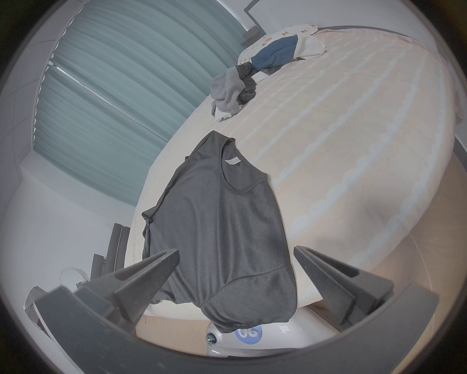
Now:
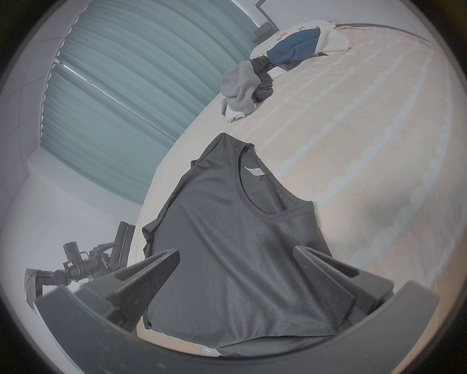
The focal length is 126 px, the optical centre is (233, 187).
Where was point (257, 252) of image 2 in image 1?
[240, 215]
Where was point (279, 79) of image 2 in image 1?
[261, 83]
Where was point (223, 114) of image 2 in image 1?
[213, 115]
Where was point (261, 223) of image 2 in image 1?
[242, 194]
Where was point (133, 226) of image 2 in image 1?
[127, 228]
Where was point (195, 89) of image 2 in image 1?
[186, 91]
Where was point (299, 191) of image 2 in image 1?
[269, 169]
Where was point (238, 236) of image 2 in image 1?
[226, 207]
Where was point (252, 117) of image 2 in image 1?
[237, 116]
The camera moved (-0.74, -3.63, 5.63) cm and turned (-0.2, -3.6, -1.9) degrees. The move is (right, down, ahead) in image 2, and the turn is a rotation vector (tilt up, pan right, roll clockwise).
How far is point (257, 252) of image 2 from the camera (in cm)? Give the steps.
In image 1: (240, 215)
Lens distortion: too large to triangulate
Depth by eye ≈ 14.8 cm
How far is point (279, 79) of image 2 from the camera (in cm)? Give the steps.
In image 1: (261, 83)
Lens distortion: too large to triangulate
Depth by eye ≈ 33.9 cm
